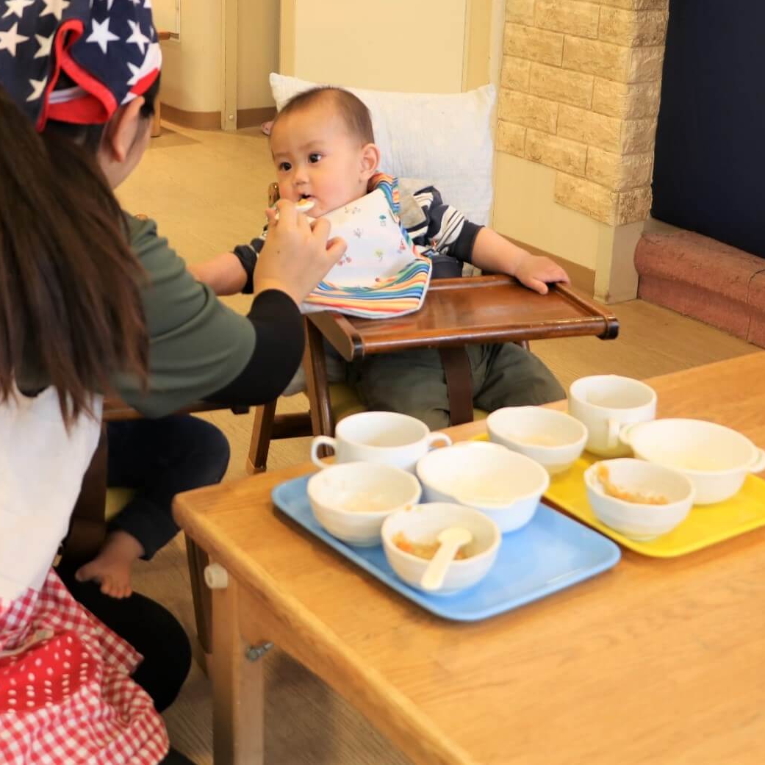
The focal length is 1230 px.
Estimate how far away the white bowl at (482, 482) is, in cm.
142.3
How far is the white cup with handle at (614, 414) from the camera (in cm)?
155.1
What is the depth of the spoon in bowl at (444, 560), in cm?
122.9
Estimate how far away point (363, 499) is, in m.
1.38
